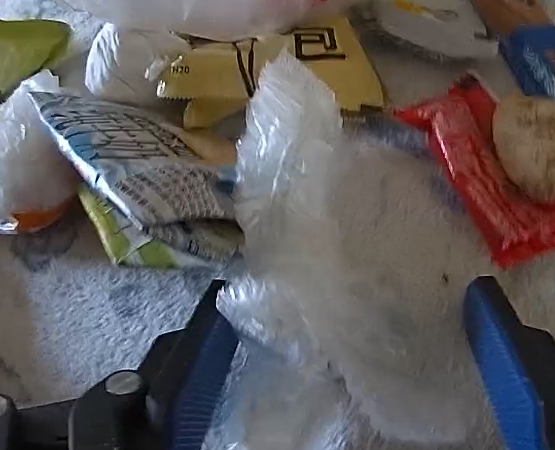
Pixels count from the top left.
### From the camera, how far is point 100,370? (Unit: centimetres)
I'd say 13.4cm.

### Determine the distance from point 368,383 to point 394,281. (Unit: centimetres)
About 3.3cm.

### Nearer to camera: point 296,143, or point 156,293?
Pretty sure it's point 296,143.

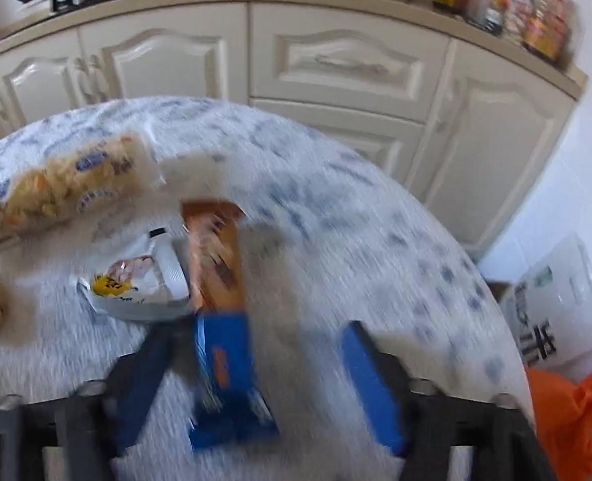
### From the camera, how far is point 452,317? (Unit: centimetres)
I'd say 13.3cm.

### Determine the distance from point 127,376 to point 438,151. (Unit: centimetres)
About 76.1cm.

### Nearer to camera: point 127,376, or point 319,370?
Pretty sure it's point 127,376.

